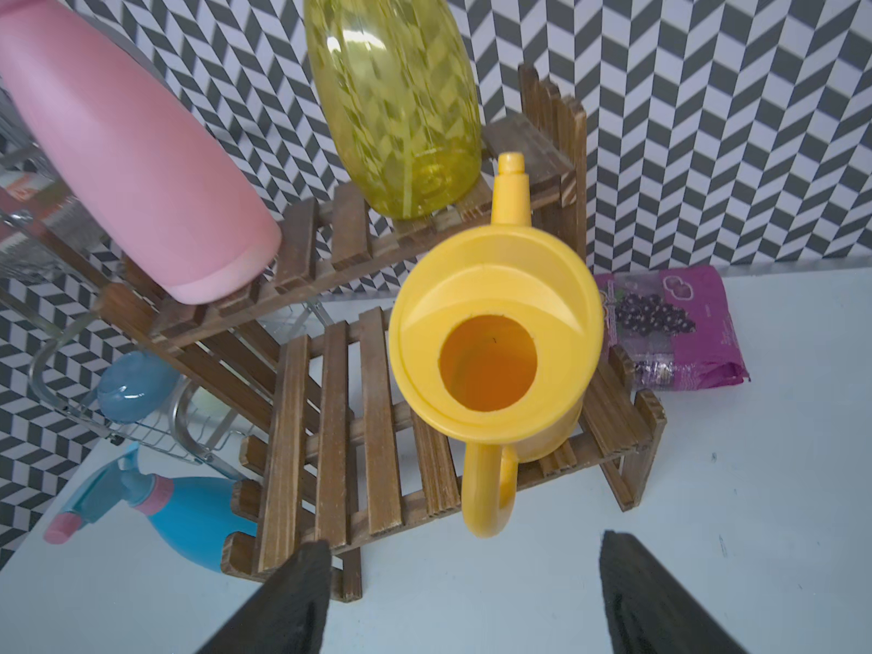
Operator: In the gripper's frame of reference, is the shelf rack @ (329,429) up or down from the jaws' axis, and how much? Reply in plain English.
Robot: Move the gripper 4.3 in down.
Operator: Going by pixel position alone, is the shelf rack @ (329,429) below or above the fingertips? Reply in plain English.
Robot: In the 2D image, the shelf rack @ (329,429) is above the fingertips.
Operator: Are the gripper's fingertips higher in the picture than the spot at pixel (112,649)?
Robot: Yes.
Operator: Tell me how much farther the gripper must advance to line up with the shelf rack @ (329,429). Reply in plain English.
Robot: About 7.0 in, forward only.
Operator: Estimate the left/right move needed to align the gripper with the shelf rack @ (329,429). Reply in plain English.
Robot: Just about 3.6 in to the left.
